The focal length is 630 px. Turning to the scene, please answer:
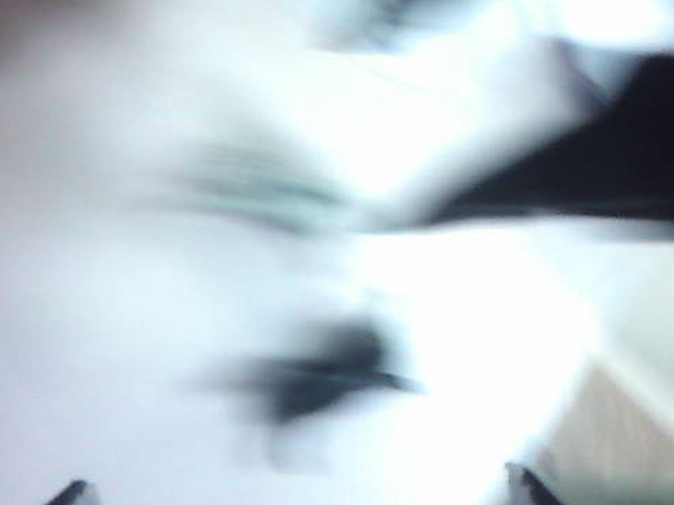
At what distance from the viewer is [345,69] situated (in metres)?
0.24

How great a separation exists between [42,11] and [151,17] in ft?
0.11

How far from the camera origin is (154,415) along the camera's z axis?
0.20 metres

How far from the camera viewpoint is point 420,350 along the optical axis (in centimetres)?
23.7

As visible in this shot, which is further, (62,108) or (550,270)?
(550,270)

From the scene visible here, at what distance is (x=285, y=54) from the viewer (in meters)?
0.24

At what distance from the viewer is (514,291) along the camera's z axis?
10.12 inches

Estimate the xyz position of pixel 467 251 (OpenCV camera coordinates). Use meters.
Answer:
(0.053, -0.001, 0.252)

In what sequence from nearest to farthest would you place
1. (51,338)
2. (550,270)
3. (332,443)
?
1. (51,338)
2. (332,443)
3. (550,270)

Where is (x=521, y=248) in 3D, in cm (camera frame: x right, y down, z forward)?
(7.8, -0.2, 26.2)

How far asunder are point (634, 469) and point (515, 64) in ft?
0.60

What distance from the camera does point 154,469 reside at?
19.8 cm

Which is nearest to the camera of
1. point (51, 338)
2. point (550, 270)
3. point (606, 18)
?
point (51, 338)

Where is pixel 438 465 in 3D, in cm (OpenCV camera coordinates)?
(3.7, 7.9, 23.2)

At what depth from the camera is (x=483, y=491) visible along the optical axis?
23.8 cm

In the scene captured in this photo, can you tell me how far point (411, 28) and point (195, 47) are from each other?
0.09 m

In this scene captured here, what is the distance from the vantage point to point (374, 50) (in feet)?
0.82

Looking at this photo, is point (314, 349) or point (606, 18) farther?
point (606, 18)

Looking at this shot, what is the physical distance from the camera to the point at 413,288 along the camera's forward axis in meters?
0.24

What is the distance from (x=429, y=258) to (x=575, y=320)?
7.3 centimetres

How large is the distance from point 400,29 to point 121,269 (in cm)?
14.6

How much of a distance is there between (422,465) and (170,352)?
100 mm

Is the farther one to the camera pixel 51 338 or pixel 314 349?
pixel 314 349
